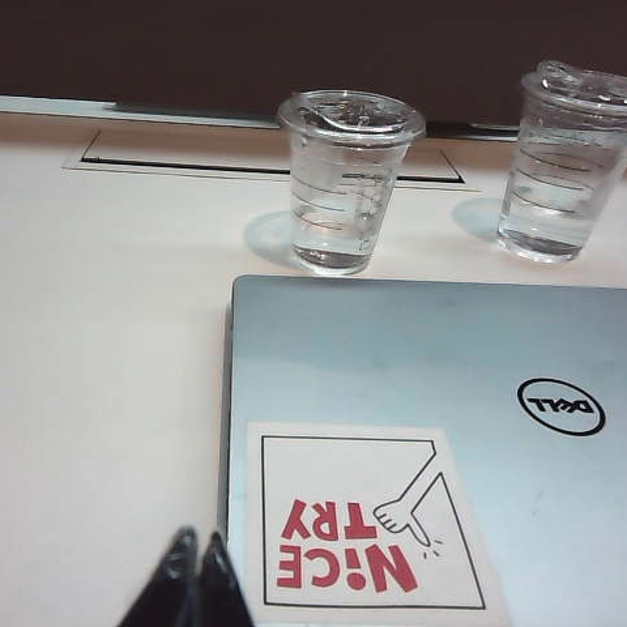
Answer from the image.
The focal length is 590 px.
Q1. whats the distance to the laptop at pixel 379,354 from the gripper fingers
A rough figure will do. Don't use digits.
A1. twenty-four centimetres

